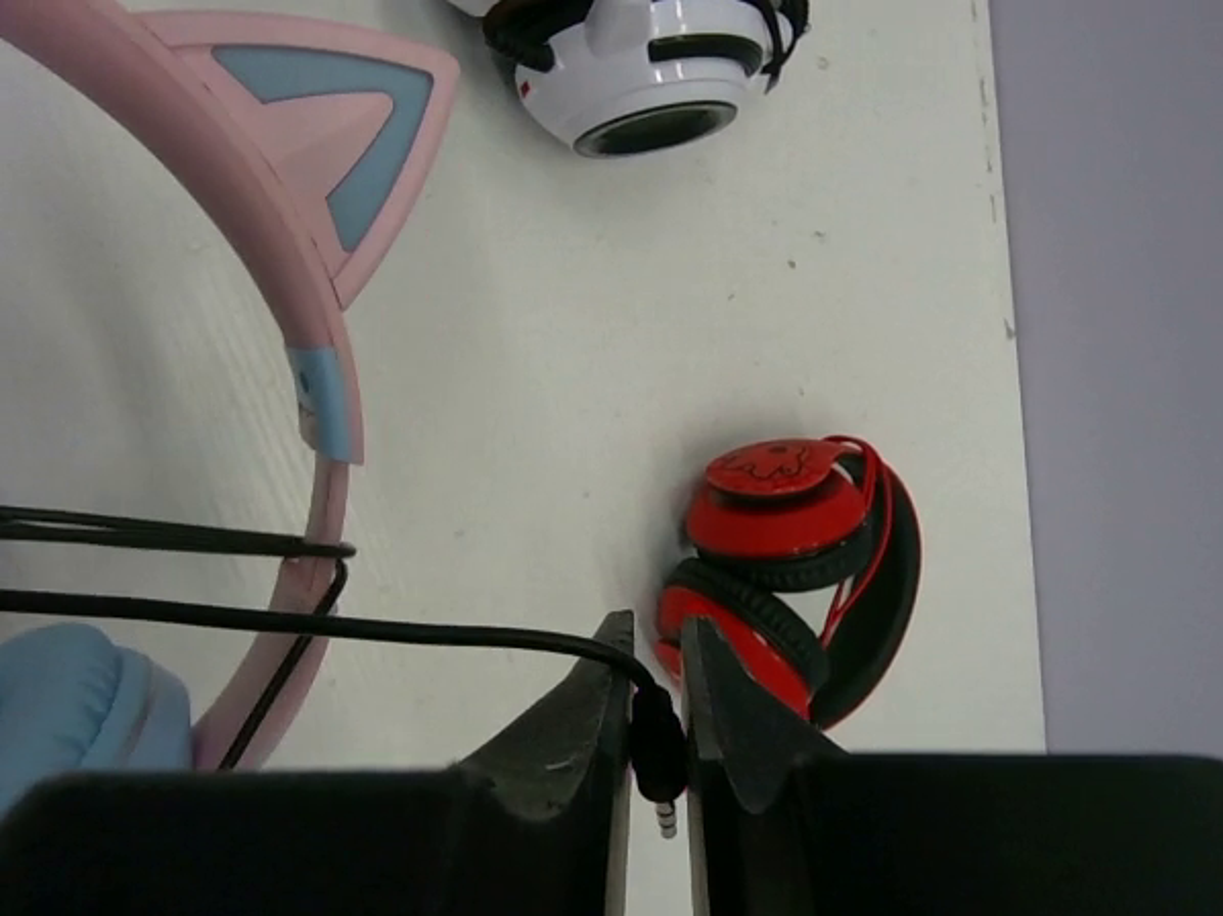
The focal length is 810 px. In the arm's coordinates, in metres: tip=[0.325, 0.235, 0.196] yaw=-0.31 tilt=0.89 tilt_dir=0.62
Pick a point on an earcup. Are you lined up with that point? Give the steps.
Earcup: at (88, 704)
Going straight down, the gripper lands at: (337, 488)
Error right in the picture ~ -0.087 m
Error up in the picture ~ -0.014 m
Picture right, in the arm's axes = (cos(yaw), sin(yaw)) = (cos(-0.31), sin(-0.31)) = (0.952, -0.305)
Picture up, in the arm's axes = (-sin(yaw), cos(yaw)) = (0.305, 0.952)
Move = error right * picture right + error up * picture up = -0.087 * (0.952, -0.305) + (-0.014) * (0.305, 0.952) = (-0.087, 0.013) m
Goal = tip + move = (0.325, 0.235) + (-0.087, 0.013) = (0.238, 0.248) m
Distance to move = sqrt((-0.087)**2 + 0.013**2) = 0.088 m
Lined up (within 0.02 m)? 0.088 >= 0.02, so no
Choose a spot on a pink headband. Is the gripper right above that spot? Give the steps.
Pink headband: at (301, 127)
Going straight down, the gripper lands at: (337, 488)
Error right in the picture ~ -0.046 m
Error up in the picture ~ 0.088 m
Picture right, in the arm's axes = (cos(yaw), sin(yaw)) = (cos(-0.31), sin(-0.31)) = (0.952, -0.305)
Picture up, in the arm's axes = (-sin(yaw), cos(yaw)) = (0.305, 0.952)
Move = error right * picture right + error up * picture up = -0.046 * (0.952, -0.305) + 0.088 * (0.305, 0.952) = (-0.017, 0.098) m
Goal = tip + move = (0.325, 0.235) + (-0.017, 0.098) = (0.308, 0.333) m
Distance to move = sqrt((-0.017)**2 + 0.098**2) = 0.099 m
Lined up (within 0.02 m)? 0.099 >= 0.02, so no
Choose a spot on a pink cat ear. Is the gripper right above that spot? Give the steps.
Pink cat ear: at (342, 107)
Going straight down, the gripper lands at: (337, 488)
Error right in the picture ~ -0.039 m
Error up in the picture ~ 0.092 m
Picture right, in the arm's axes = (cos(yaw), sin(yaw)) = (cos(-0.31), sin(-0.31)) = (0.952, -0.305)
Picture up, in the arm's axes = (-sin(yaw), cos(yaw)) = (0.305, 0.952)
Move = error right * picture right + error up * picture up = -0.039 * (0.952, -0.305) + 0.092 * (0.305, 0.952) = (-0.009, 0.099) m
Goal = tip + move = (0.325, 0.235) + (-0.009, 0.099) = (0.316, 0.334) m
Distance to move = sqrt((-0.009)**2 + 0.099**2) = 0.099 m
Lined up (within 0.02 m)? 0.099 >= 0.02, so no
